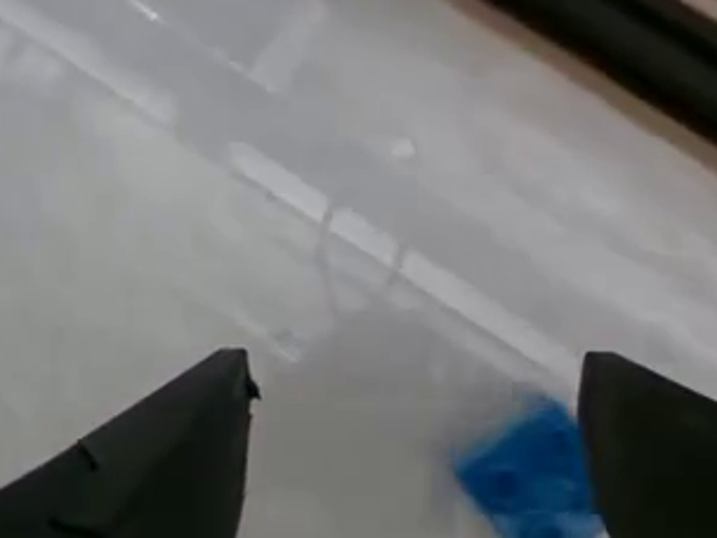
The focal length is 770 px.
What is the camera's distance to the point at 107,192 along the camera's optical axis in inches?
8.73

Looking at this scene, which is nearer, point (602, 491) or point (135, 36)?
point (602, 491)

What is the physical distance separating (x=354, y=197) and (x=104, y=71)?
8.4cm

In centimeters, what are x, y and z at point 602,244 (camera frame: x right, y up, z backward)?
(6.8, 0.7, -21.6)

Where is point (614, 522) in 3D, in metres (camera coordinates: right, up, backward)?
(0.033, -0.032, -0.099)

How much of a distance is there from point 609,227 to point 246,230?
0.102 metres

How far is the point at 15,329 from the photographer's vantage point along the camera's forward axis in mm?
217

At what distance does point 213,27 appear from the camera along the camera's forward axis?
0.747ft

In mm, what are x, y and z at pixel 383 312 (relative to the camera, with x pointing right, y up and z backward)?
(7, -12, -215)

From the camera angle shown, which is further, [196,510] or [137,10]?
[137,10]

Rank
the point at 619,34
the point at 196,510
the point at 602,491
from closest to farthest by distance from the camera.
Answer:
1. the point at 196,510
2. the point at 602,491
3. the point at 619,34

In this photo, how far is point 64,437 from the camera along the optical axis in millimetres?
213

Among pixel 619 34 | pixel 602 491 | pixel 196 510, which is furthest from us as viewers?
pixel 619 34

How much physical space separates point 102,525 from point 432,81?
0.607 ft

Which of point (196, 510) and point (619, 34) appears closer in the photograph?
point (196, 510)

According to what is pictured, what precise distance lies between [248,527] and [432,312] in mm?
77

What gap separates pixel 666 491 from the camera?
86 millimetres

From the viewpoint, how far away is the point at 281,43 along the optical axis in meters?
0.227

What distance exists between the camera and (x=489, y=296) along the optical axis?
21.5 cm

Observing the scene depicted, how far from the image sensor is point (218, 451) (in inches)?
3.34

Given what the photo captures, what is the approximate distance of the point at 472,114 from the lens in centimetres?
22.2

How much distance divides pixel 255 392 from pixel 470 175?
86mm

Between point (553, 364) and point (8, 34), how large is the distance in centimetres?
18.8
